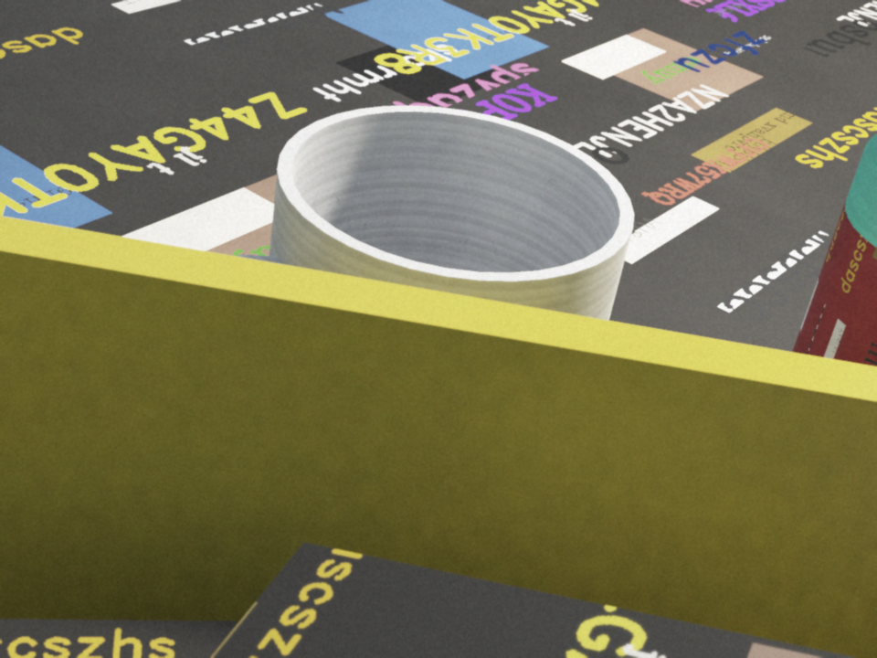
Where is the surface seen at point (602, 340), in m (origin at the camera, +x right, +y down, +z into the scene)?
(0.027, 0.002, 0.229)

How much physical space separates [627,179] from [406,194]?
230 millimetres

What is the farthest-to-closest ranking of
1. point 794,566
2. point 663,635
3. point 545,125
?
point 545,125
point 794,566
point 663,635

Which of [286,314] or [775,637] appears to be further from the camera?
[775,637]

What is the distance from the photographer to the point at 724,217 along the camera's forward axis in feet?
1.775

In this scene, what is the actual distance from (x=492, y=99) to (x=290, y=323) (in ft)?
1.284

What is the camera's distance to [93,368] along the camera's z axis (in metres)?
0.235

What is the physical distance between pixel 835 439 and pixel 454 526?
0.068m

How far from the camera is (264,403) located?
0.236m

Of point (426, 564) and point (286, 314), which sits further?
point (426, 564)

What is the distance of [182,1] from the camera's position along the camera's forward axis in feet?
2.108

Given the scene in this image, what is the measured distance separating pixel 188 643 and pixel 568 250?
6.03 inches

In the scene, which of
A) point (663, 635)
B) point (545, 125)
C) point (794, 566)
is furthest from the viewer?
point (545, 125)

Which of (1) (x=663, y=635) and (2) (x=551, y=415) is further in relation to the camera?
(2) (x=551, y=415)

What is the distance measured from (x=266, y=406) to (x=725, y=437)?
0.078m

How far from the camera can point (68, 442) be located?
9.63 inches

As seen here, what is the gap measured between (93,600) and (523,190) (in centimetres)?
14.3

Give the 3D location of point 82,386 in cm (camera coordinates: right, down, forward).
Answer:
(-6.1, 1.0, 23.8)

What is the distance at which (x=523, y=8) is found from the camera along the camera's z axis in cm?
70.3

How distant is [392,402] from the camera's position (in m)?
0.234

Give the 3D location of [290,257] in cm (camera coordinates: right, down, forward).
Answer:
(-3.1, -1.5, 29.0)

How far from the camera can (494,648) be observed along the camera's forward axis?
18.9 cm

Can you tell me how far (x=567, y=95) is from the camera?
0.618m
